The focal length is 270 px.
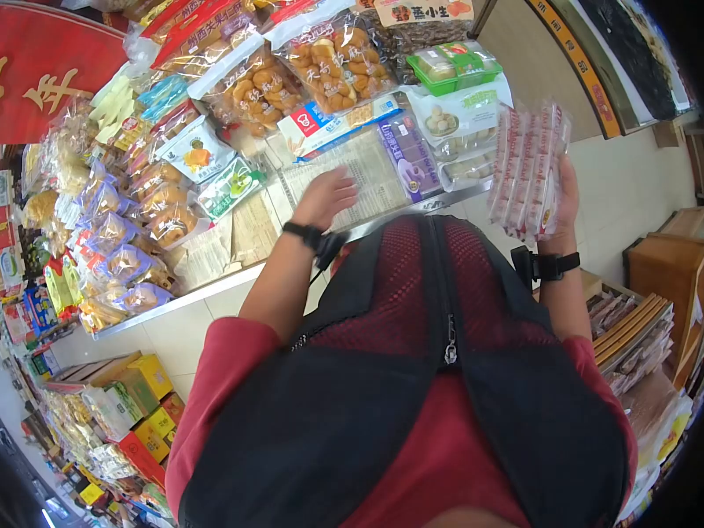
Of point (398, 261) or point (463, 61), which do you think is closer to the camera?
point (398, 261)

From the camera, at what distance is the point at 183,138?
1.468 ft

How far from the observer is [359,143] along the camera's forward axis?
0.53m

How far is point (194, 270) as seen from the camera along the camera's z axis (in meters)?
0.65

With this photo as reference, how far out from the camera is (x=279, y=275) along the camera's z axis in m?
0.39

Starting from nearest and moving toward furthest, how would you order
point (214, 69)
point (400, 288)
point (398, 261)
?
point (400, 288) → point (398, 261) → point (214, 69)

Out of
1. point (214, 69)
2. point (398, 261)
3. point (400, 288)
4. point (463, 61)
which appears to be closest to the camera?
point (400, 288)

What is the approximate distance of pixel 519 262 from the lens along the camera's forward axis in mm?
353

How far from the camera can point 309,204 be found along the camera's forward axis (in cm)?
41.8

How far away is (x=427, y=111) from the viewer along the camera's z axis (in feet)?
1.32

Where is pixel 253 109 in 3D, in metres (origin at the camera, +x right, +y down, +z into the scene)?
(-0.187, -0.309, 0.447)

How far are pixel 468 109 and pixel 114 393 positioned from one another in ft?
7.17

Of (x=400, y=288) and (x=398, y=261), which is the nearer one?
(x=400, y=288)

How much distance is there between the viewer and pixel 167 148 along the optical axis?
17.92 inches

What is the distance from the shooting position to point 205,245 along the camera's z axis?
625 millimetres

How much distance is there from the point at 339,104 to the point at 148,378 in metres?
2.03

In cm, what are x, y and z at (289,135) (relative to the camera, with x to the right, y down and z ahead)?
(-12.0, -25.9, 49.0)

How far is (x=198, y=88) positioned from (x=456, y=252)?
527 millimetres

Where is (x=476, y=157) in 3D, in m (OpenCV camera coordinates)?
(0.239, -0.195, 0.442)

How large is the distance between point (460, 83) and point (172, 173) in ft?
2.11

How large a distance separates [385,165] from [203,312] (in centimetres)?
144.3

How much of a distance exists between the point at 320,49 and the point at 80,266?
0.97 metres
